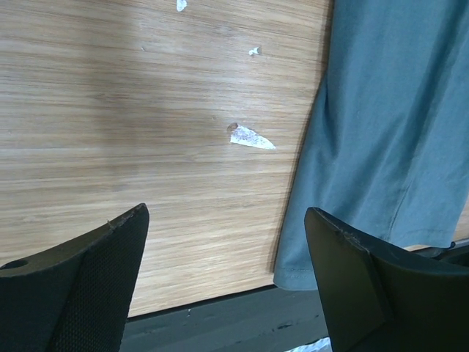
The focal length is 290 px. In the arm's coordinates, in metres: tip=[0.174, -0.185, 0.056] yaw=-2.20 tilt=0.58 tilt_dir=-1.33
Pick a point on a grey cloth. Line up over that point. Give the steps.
Grey cloth: pixel (383, 164)
Going straight down, the gripper lands at: (201, 176)
Error right in the picture ≈ 0.154 m
Error up in the picture ≈ -0.011 m, after correcting for the viewing angle (in raw pixels, the point is above the landing spot)
Picture right, in the arm's axes = (cos(yaw), sin(yaw)) = (cos(-2.20), sin(-2.20)) = (-0.589, -0.808)
Picture up, in the arm's axes = (-sin(yaw), cos(yaw)) = (0.808, -0.589)
Move = error right * picture right + error up * picture up = 0.154 * (-0.589, -0.808) + (-0.011) * (0.808, -0.589) = (-0.100, -0.118) m
Goal = tip + move = (0.174, -0.185) + (-0.100, -0.118) = (0.074, -0.303) m
Distance to move = sqrt((-0.100)^2 + (-0.118)^2) = 0.155 m
Lined up before the move (within 0.02 m)? 0.155 >= 0.02, so no
